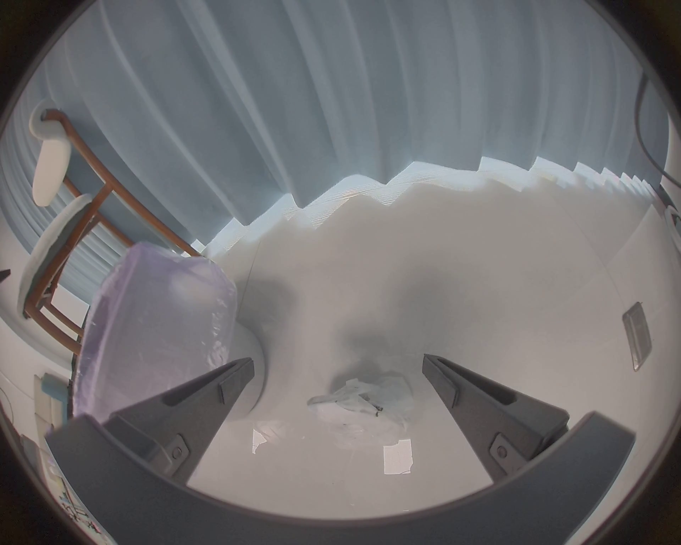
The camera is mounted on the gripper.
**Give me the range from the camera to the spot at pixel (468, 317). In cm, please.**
Looks like 23.3cm.

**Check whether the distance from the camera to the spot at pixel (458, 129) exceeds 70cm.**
No

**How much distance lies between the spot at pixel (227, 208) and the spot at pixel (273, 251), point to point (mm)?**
Approximately 185mm.

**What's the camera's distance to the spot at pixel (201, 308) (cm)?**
Approximately 15.6cm.

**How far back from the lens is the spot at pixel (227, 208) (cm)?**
About 43.4cm from the camera.

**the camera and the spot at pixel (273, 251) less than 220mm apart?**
No

